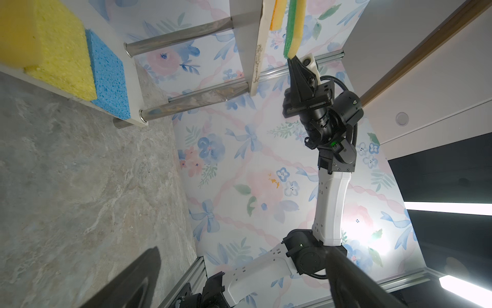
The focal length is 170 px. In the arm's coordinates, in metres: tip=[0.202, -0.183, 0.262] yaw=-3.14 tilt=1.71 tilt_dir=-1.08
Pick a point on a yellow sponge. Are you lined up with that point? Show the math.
Yellow sponge: at (64, 69)
Spot straight below the gripper: left of the picture
Error right in the picture ≈ -0.218 m, after correcting for the viewing angle (in raw pixels, the point is right of the landing spot)
Error up in the picture ≈ 0.120 m
Picture right, in the arm's axes = (cos(yaw), sin(yaw)) = (cos(-3.14), sin(-3.14)) = (-1.000, -0.002)
Picture up, in the arm's axes = (-sin(yaw), cos(yaw)) = (0.002, -1.000)
Move = error right · picture right + error up · picture up = -0.218 · (-1.000, -0.002) + 0.120 · (0.002, -1.000) = (0.218, -0.120) m
Goal = tip + move = (0.202, -0.183) + (0.218, -0.120) = (0.420, -0.303) m
Distance to move = √(0.218² + (-0.120)²) = 0.249 m
Lined up (within 0.02 m)? 0.249 ≥ 0.02, so no
